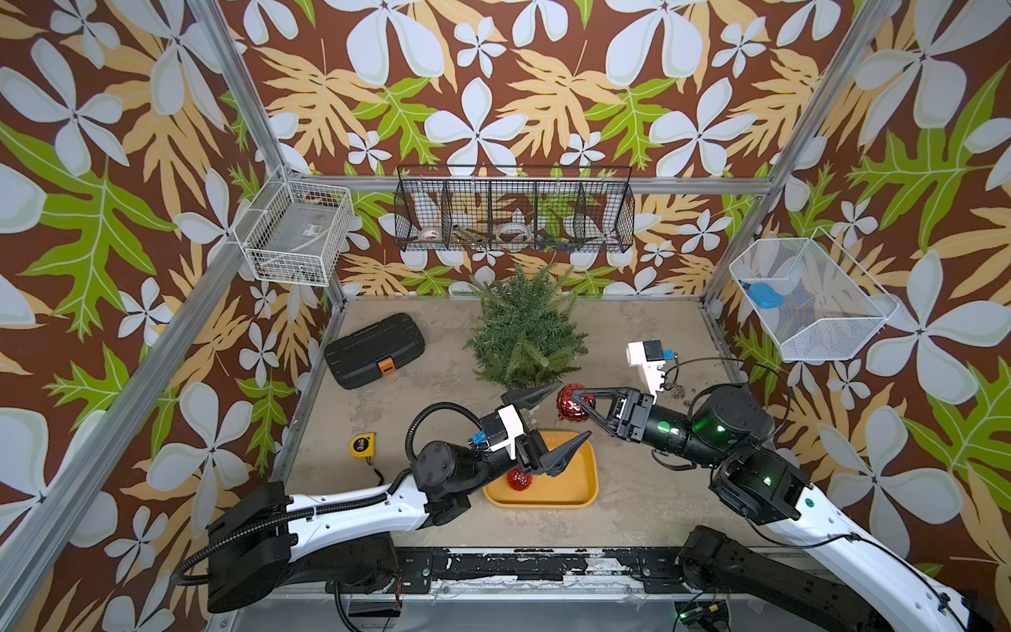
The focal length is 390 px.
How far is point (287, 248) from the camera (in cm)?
82.7
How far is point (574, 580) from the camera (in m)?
0.752
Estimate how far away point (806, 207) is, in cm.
86.5
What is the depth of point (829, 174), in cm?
80.6
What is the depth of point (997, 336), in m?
0.517
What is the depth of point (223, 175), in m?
0.745
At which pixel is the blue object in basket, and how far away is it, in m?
(766, 296), 0.870 m
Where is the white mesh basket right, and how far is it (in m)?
(829, 310), 0.795 m
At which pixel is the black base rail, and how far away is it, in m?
(438, 568), 0.762 m
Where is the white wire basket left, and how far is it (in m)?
(293, 233), 0.872 m
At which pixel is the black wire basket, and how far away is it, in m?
(446, 207), 0.981 m
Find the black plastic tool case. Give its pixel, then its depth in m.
(364, 355), 1.024 m
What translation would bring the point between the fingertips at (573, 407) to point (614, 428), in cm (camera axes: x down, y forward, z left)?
1.8, -4.5, -4.5
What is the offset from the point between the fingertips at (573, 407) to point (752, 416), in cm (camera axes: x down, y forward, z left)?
-0.9, -10.4, -18.2
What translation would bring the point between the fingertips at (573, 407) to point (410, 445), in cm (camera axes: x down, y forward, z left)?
4.5, -3.0, 22.1
